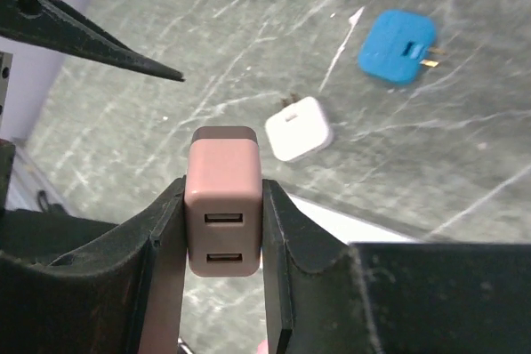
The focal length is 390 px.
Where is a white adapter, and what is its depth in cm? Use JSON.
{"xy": [298, 129], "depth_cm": 40.4}
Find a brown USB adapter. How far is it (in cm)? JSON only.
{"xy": [224, 175], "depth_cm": 12.8}
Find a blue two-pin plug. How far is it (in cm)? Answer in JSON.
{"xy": [400, 40], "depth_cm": 36.3}
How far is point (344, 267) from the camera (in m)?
0.034
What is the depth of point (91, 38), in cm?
16.6
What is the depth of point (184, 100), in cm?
52.5
